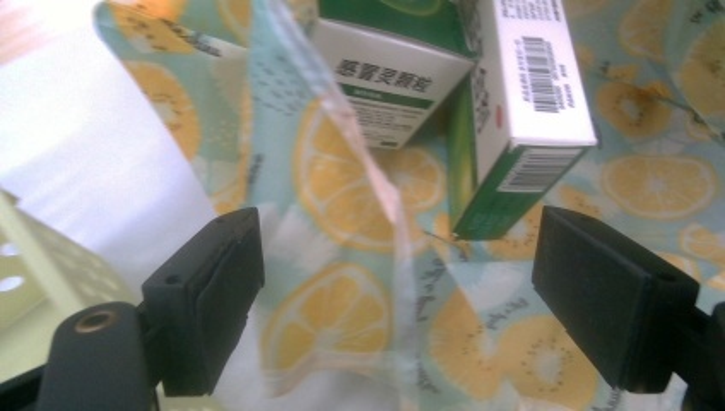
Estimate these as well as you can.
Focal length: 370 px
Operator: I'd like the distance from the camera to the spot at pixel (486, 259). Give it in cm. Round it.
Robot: Roughly 20 centimeters
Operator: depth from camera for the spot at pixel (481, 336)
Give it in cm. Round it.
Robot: Roughly 18 centimeters
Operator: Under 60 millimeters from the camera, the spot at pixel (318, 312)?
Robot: No
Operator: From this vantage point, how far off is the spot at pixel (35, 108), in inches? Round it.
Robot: Roughly 9 inches
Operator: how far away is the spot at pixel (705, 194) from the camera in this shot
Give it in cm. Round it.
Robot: Roughly 20 centimeters
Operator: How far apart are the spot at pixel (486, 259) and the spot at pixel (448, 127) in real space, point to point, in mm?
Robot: Roughly 77 millimeters
